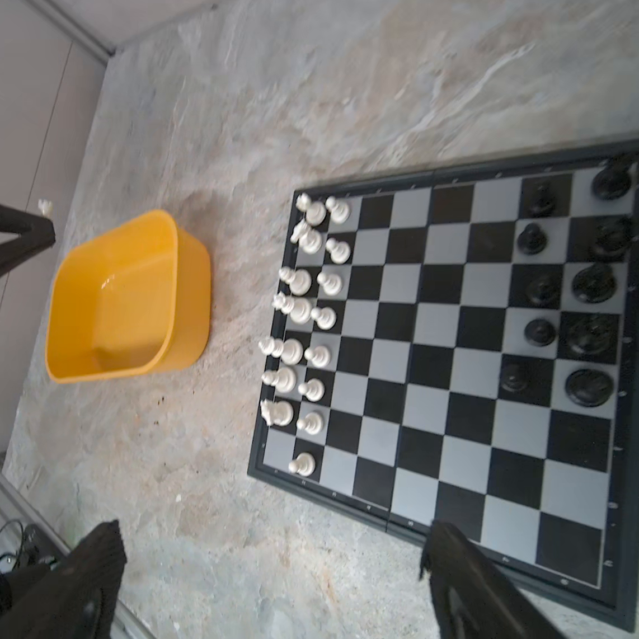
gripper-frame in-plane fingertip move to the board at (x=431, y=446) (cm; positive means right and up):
+11, -9
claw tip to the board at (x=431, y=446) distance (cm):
19
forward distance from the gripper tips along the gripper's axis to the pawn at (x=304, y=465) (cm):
16
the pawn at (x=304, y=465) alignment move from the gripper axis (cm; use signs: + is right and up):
+3, -13
